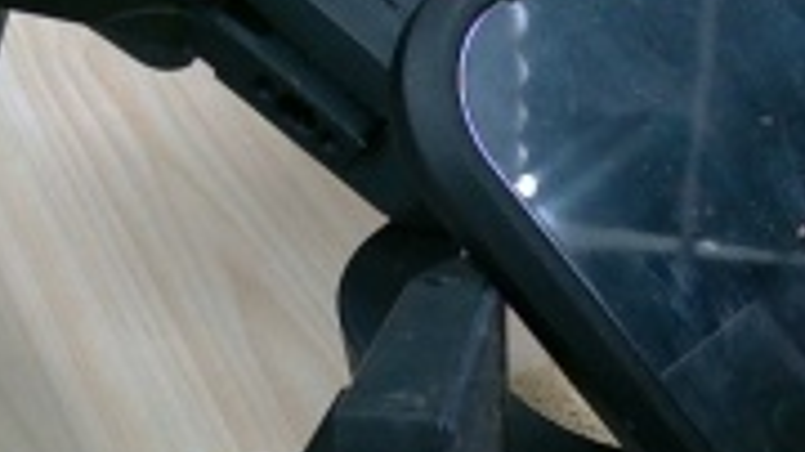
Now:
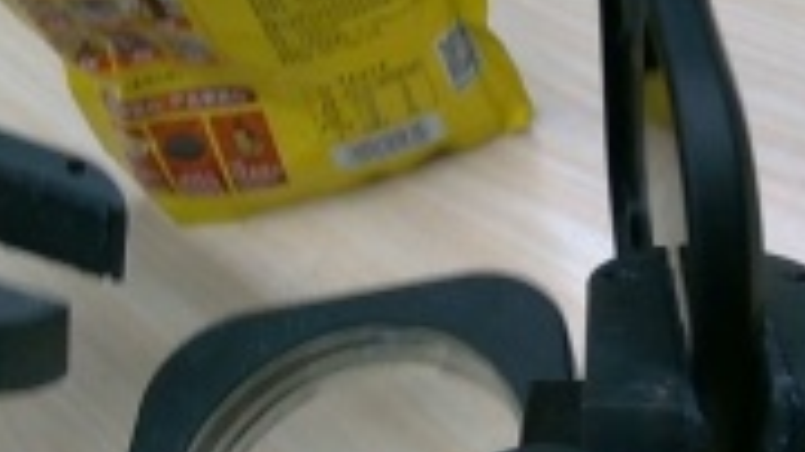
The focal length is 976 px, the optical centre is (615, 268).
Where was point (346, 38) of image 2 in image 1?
out of view
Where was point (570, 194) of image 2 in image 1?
hidden
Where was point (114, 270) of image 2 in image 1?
moved
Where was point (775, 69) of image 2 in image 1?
out of view
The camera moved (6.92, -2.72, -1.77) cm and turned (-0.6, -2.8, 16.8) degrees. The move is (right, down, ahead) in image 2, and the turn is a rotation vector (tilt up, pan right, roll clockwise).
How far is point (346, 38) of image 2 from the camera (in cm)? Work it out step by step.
In image 1: out of view, so can't triangulate
Depth ≈ 26.2 cm
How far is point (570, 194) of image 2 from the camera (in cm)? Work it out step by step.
In image 1: hidden, so can't triangulate
Depth ≈ 29.9 cm
